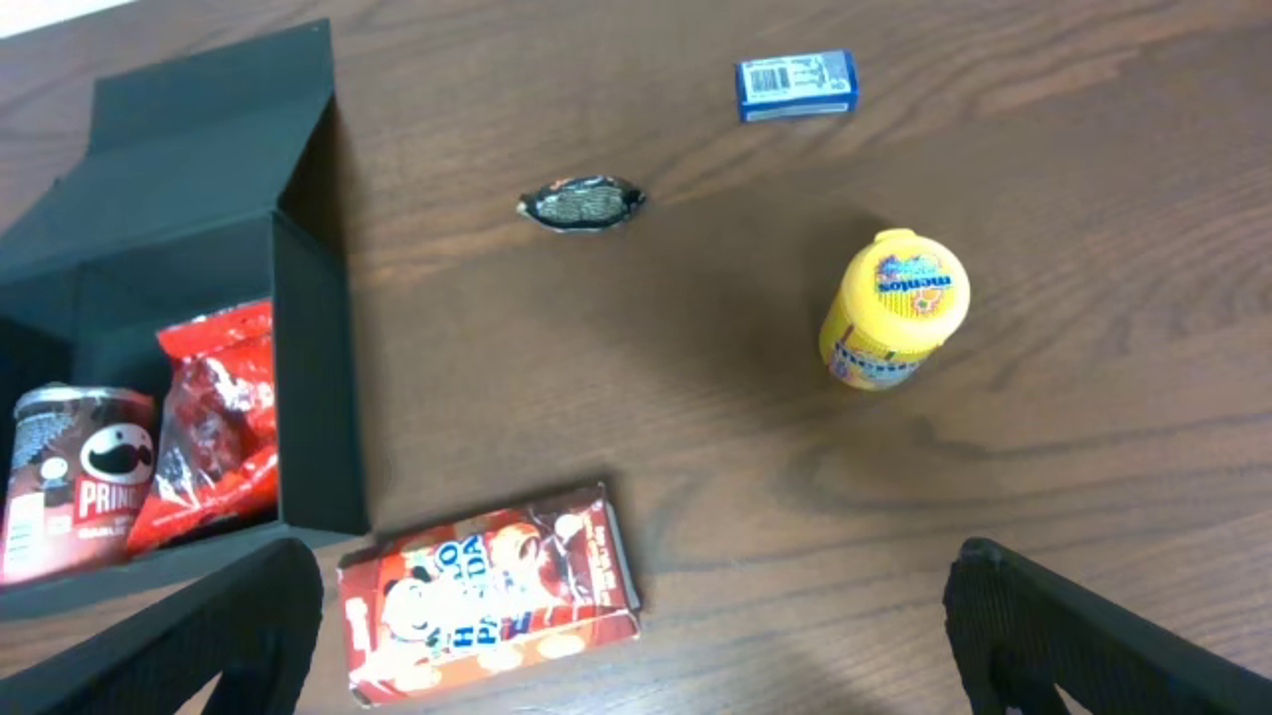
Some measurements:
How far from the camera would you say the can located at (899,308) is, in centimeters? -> Its depth is about 29.4cm.
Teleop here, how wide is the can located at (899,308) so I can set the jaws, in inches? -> Close to 2.2in.
